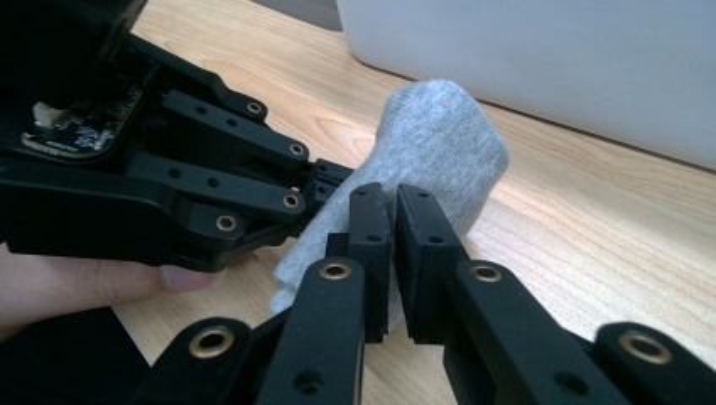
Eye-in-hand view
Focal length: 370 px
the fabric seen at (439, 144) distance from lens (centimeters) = 10
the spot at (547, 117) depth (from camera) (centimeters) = 19
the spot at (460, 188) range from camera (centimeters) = 10
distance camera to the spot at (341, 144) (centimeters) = 20
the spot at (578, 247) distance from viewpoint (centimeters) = 15
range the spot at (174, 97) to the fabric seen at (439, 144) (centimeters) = 9
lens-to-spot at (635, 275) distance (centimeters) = 14
